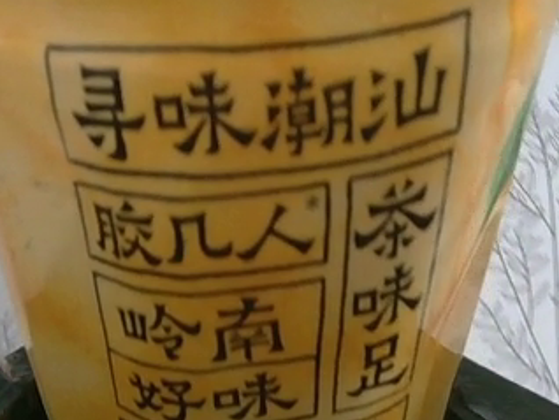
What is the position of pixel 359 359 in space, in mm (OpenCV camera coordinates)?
(8, 15, 68)

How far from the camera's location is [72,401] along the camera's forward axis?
0.244 feet

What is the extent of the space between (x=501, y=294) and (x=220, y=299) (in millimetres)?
230

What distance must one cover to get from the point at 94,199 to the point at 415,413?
0.147ft

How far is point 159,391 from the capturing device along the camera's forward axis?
0.067 metres

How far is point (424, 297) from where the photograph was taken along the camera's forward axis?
0.221 ft

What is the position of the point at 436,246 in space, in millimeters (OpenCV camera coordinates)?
(15, 3, 65)

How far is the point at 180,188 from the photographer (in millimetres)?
56

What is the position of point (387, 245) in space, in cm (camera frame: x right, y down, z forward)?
(1.0, 0.3, 6.2)

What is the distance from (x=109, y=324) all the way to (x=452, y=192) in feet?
0.112

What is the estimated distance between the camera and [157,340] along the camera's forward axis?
0.208 ft

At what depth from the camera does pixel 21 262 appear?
2.64 inches

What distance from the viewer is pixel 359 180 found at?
5.8cm

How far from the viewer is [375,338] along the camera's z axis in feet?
0.220

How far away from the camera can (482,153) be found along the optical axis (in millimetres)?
64

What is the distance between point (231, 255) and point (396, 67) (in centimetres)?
2.0
